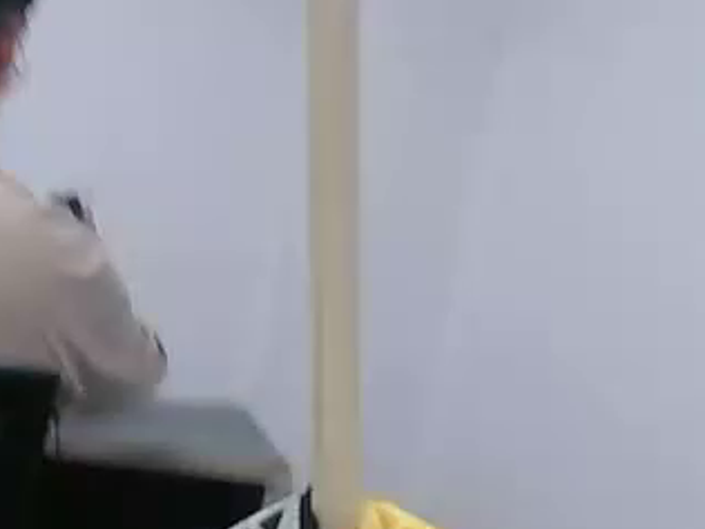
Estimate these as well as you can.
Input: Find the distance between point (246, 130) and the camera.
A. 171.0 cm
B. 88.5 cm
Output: A
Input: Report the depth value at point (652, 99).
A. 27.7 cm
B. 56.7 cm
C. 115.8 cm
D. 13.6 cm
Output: C
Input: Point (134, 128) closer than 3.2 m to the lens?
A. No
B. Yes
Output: B
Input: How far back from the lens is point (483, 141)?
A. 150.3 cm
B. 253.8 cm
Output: A
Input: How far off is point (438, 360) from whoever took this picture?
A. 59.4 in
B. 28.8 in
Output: A
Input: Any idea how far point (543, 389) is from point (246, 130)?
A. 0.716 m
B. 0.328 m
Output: A
